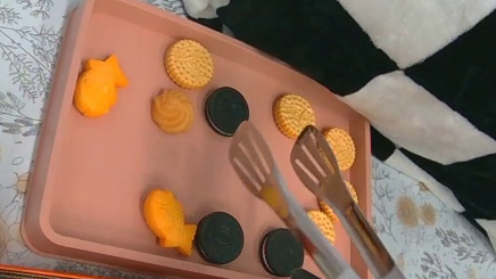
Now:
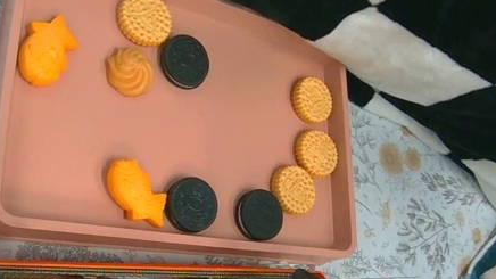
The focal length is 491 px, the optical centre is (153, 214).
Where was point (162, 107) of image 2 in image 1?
[198, 145]
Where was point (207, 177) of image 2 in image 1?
[236, 213]
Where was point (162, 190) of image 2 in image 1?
[193, 222]
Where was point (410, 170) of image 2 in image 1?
[425, 224]
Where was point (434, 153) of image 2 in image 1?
[448, 210]
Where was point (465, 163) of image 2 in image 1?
[479, 222]
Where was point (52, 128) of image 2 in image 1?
[98, 155]
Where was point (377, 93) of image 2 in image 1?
[397, 149]
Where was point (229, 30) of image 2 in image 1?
[264, 79]
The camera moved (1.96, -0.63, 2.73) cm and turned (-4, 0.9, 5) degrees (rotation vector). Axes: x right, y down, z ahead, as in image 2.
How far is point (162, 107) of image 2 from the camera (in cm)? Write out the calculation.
Match in image 1: (198, 145)
Lens distortion: small
With the camera's turn undone = (198, 145) rotated by (4, -0.9, -5) degrees = (183, 106)
Parallax in x = 183 − 162 = 21 px
Pixels from centre = 183 − 153 = 30 px
Depth = (focal length × move right − pixels from centre × move ahead) / parallax = (491 × 1.96 − 30 × 2.73) / 21 = (962.36 − 81.9) / 21 = 880.46 / 21 = 41.9 cm
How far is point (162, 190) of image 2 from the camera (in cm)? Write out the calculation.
Match in image 1: (193, 222)
Lens distortion: small
With the camera's turn undone = (193, 222) rotated by (4, -0.9, -5) degrees = (184, 185)
Parallax in x = 184 − 162 = 22 px
Pixels from centre = 184 − 153 = 31 px
Depth = (focal length × move right − pixels from centre × move ahead) / parallax = (491 × 1.96 − 31 × 2.73) / 22 = (962.36 − 84.63) / 22 = 877.73 / 22 = 39.9 cm
